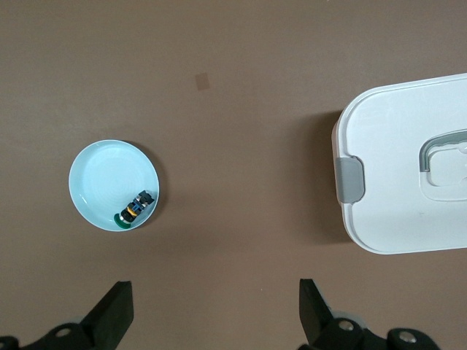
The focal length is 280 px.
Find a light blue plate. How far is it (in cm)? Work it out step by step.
Pixel: (111, 170)
Edge pixels: (68, 185), (158, 185)
Apparent span = 158 − 68 = 90 px
Actual span ≈ 18.5 cm
Distance from the camera = focal length × actual span / apparent span = 280 × 18.5 / 90 = 57.6 cm
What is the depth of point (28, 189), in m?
0.59
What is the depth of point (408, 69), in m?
0.50
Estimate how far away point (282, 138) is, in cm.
53.7
